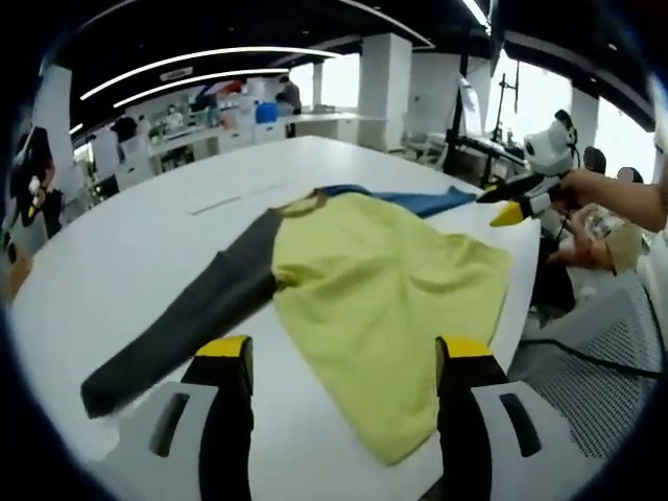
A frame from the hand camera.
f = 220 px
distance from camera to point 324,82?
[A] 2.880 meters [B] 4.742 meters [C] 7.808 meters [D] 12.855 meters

[B]

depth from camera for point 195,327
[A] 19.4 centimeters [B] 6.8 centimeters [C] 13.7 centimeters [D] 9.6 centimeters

[A]

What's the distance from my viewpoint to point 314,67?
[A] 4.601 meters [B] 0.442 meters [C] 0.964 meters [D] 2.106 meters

[A]

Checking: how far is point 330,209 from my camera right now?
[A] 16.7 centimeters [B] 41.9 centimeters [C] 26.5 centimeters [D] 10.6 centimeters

[B]

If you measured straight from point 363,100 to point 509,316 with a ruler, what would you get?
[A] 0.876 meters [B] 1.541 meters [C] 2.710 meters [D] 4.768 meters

[D]

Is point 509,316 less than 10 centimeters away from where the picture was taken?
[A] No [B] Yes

[A]

